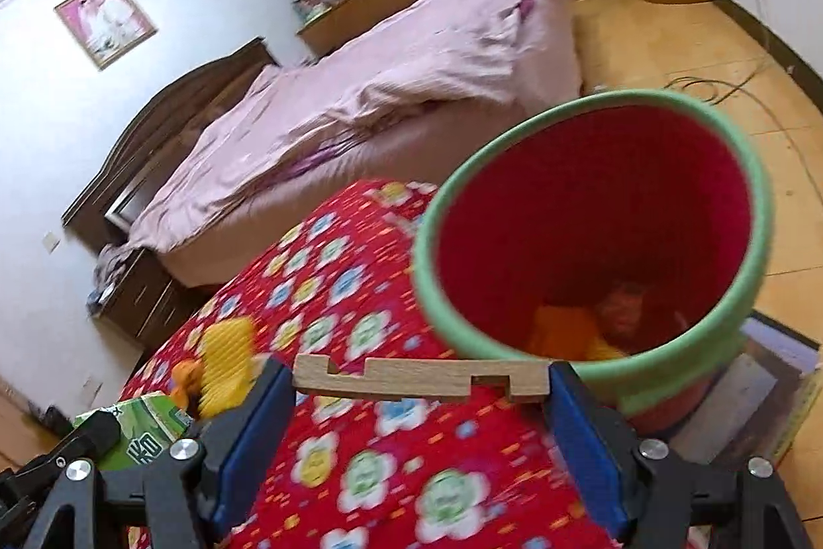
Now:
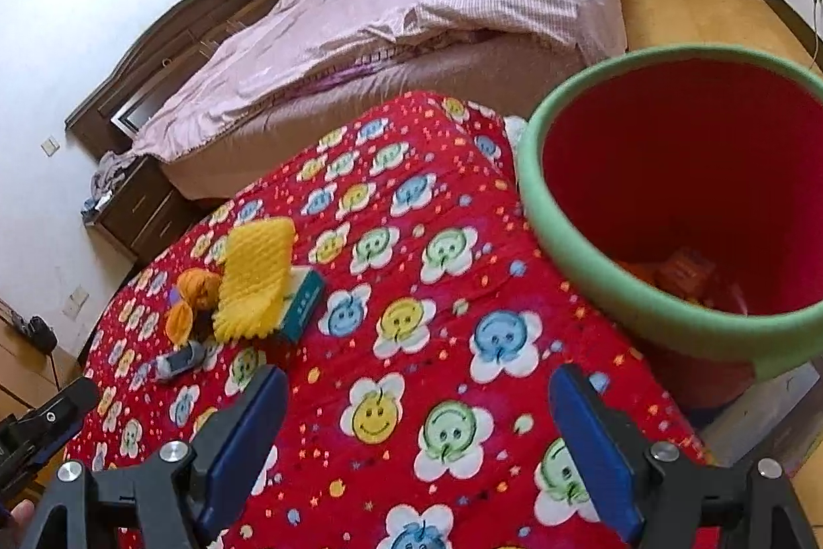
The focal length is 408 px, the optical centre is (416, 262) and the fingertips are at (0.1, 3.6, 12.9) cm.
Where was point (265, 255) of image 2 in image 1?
[231, 349]
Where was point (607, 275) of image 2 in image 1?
[485, 352]
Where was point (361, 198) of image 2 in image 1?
[310, 290]
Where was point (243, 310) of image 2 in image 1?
[220, 392]
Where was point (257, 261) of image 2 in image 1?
[226, 354]
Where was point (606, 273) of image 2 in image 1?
[484, 350]
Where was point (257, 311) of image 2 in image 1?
[230, 392]
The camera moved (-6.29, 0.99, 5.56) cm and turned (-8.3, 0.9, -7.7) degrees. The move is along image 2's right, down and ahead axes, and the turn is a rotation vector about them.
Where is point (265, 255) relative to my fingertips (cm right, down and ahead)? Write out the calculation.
In image 1: (231, 349)
Lens distortion: too large to triangulate
Depth by eye ≈ 24.9 cm
Right of the camera ≈ -9.7 cm
Down from the camera ≈ -0.4 cm
From the fingertips = (right, down, depth) − fingertips = (-9.7, -0.4, 24.9) − (0.1, 3.6, 12.9) = (-9.8, -4.0, 12.0) cm
If I closed now, would that point be between the fingertips? no
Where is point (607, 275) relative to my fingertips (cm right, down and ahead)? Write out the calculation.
In image 1: (485, 352)
Lens distortion: too large to triangulate
Depth by eye ≈ 16.7 cm
Right of the camera ≈ 8.5 cm
Down from the camera ≈ 0.6 cm
From the fingertips = (right, down, depth) − fingertips = (8.5, 0.6, 16.7) − (0.1, 3.6, 12.9) = (8.4, -3.0, 3.8) cm
If I closed now, would that point be between the fingertips? no
